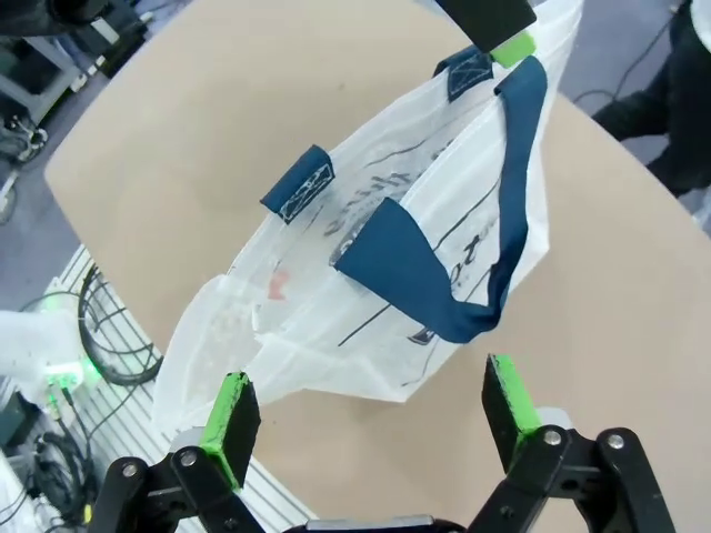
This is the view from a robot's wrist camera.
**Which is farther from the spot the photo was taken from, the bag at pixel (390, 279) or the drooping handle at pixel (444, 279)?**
the drooping handle

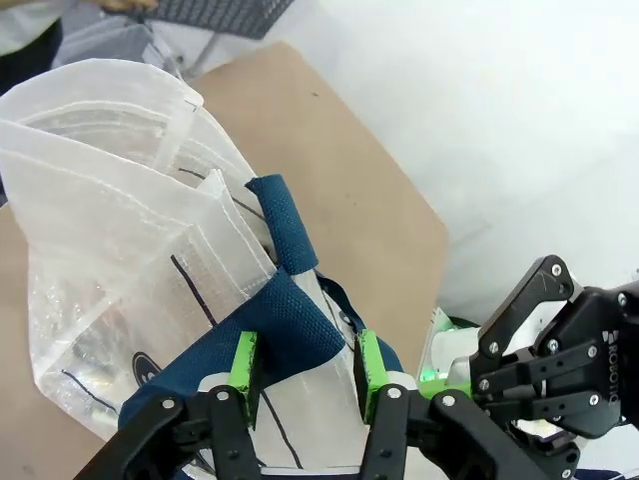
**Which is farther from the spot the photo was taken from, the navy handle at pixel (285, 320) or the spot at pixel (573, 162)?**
the spot at pixel (573, 162)

